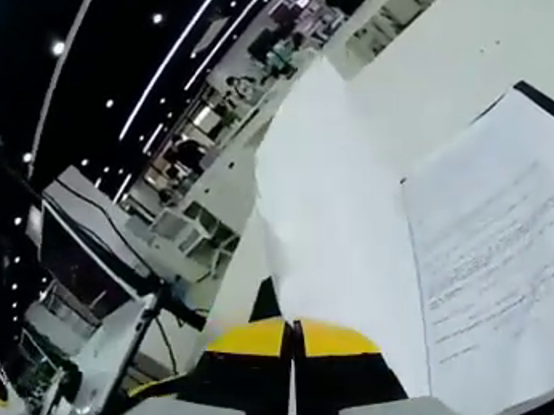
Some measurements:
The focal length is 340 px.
What distance separates the point at column 506, row 72 from the camera, in metres? Roughly is fine. Answer in JSON. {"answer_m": 0.33}
is the camera less than 5 m away from the point at column 228, row 201
Answer in JSON. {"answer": true}
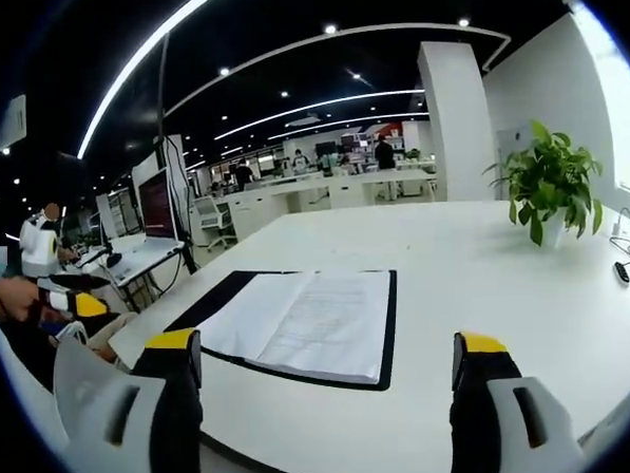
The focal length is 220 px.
What distance separates the point at column 398, row 240 from the camera, in metres? Roughly is fine. Answer in JSON. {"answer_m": 0.67}
is the camera less than 1 m away from the point at column 482, row 172
Answer in JSON. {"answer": false}
